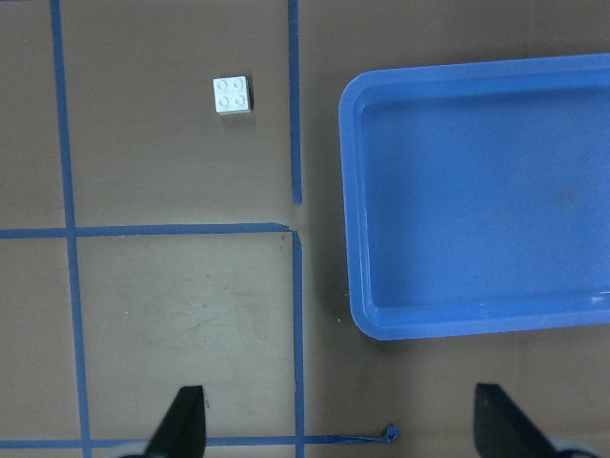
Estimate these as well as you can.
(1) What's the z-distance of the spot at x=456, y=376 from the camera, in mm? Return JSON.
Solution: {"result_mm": 487}
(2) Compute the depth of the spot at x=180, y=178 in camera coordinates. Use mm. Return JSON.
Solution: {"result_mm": 464}
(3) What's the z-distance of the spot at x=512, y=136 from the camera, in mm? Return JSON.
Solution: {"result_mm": 459}
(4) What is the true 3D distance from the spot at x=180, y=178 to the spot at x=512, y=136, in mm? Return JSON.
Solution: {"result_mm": 348}
